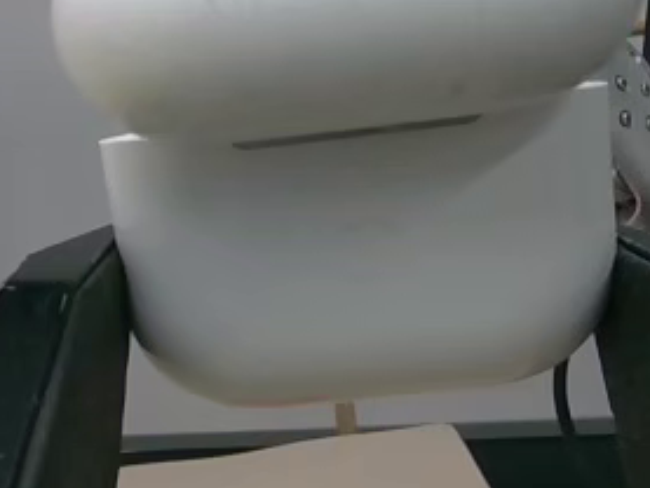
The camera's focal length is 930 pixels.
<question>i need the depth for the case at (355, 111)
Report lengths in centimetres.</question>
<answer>7.7 centimetres</answer>
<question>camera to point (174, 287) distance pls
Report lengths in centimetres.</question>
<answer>9.0 centimetres</answer>
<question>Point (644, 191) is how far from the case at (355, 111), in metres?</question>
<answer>0.241 metres</answer>
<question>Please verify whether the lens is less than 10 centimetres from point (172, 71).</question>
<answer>Yes</answer>
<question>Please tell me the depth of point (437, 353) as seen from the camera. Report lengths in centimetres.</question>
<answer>9.1 centimetres</answer>
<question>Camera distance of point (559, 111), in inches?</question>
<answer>3.4 inches</answer>
